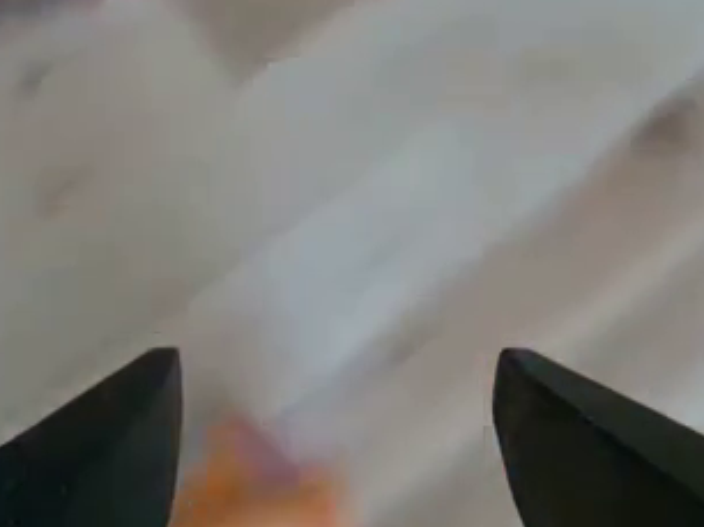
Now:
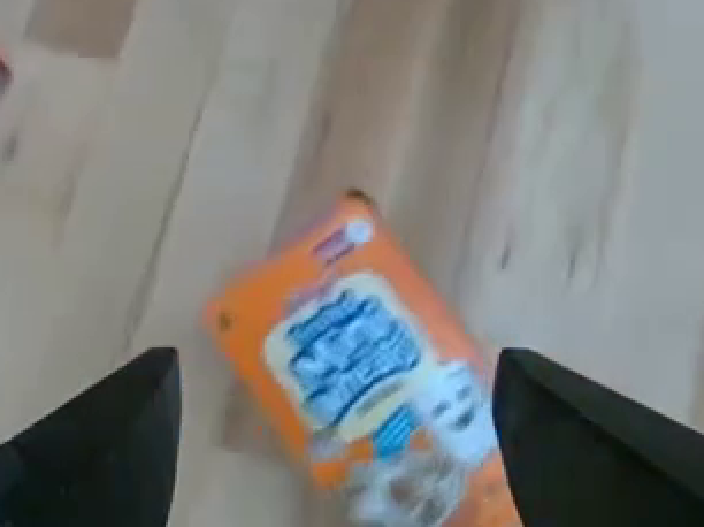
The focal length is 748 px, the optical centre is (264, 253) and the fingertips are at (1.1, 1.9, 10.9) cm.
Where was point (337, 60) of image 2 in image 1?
[471, 287]
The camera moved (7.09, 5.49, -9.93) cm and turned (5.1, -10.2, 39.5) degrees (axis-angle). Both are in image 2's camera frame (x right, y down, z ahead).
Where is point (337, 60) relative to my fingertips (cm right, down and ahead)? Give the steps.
Same point in image 1: (471, 287)
Lens distortion: small
With the camera's turn undone = (471, 287) rotated by (-5.1, 10.2, -39.5) degrees = (607, 158)
Parallax in x = 607 − 337 = 270 px
Pixels from centre = 607 − 264 = 343 px
Depth = (focal length × move right − pixels from centre × move ahead) ÷ parallax = (748 × 7.09 − 343 × (-9.93)) ÷ 270 = (5303.32 − (-3405.99)) ÷ 270 = 8709.31 ÷ 270 = 32.3 cm
Right of the camera = (x − centre x) × depth ÷ focal length = (337 − 264) × 32.3 ÷ 748 = 3.2 cm
Down from the camera = (y − centre y) × depth ÷ focal length = (60 − 253) × 32.3 ÷ 748 = -8.3 cm
From the fingertips = (right, down, depth) − fingertips = (3.2, -8.3, 32.3) − (1.1, 1.9, 10.9) = (2.1, -10.2, 21.4) cm
Between the fingers? no
